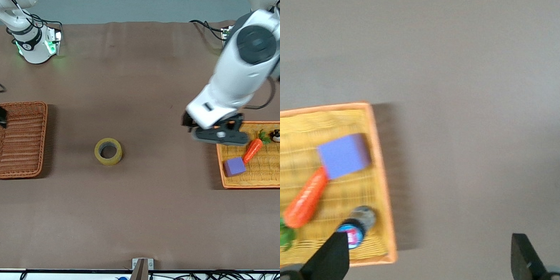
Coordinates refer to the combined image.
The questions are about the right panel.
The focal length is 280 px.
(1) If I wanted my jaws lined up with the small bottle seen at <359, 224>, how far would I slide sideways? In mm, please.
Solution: left 135 mm
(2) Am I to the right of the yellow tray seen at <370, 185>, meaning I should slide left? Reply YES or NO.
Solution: YES
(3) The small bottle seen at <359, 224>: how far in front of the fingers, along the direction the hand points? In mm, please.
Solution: ~286 mm
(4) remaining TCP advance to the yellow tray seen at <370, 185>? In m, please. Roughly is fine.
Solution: ~0.35 m
